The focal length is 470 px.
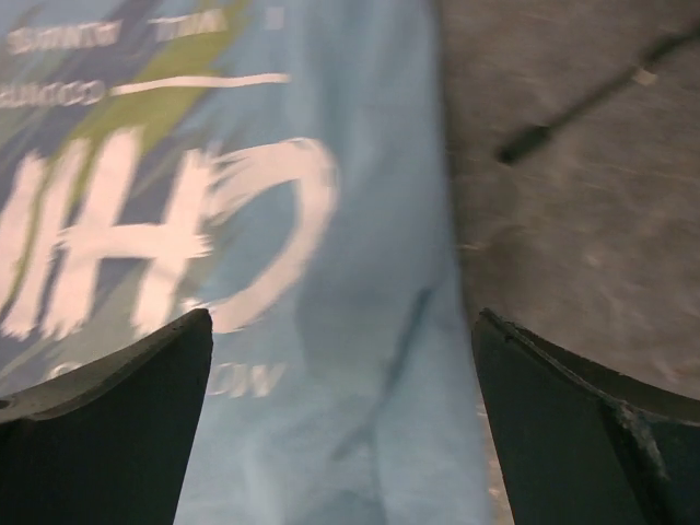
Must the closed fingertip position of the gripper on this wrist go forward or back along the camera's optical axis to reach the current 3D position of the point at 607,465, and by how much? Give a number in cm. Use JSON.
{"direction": "back", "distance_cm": 7.7}

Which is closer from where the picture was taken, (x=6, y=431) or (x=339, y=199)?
(x=6, y=431)

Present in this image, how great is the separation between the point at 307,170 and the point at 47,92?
15.8cm

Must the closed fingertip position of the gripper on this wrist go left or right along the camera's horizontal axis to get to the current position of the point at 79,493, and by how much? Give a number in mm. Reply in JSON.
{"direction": "left", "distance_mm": 40}

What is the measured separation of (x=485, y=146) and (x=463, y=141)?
0.40 inches

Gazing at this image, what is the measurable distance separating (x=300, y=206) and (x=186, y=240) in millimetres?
63

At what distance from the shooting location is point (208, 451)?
23.7 centimetres

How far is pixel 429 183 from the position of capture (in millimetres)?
223

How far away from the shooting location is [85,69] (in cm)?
25.5

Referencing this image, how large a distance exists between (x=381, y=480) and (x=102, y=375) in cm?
16.6

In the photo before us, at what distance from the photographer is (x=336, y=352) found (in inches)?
8.92

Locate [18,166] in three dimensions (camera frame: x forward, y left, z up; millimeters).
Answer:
(261, 186, 54)

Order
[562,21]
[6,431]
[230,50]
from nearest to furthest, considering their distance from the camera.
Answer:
[6,431] < [562,21] < [230,50]

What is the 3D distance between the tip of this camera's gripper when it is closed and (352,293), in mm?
76

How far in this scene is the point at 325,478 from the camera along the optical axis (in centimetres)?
22.6

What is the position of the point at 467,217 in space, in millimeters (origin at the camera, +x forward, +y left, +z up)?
(220, -55, 21)

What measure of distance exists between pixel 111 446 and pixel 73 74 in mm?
245

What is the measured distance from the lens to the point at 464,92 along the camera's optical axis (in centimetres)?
22.2

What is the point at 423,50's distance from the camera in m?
0.224

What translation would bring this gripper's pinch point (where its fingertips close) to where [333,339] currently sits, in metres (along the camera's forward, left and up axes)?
(0.077, 0.005, -0.020)

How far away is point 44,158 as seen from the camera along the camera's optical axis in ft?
0.847

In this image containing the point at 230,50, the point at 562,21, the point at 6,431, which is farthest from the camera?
the point at 230,50

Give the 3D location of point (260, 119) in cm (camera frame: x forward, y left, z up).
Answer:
(23.7, 4.5, 7.2)

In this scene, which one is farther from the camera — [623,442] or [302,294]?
[302,294]

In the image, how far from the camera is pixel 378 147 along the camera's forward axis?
22.5 centimetres

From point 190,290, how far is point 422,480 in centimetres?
14.6
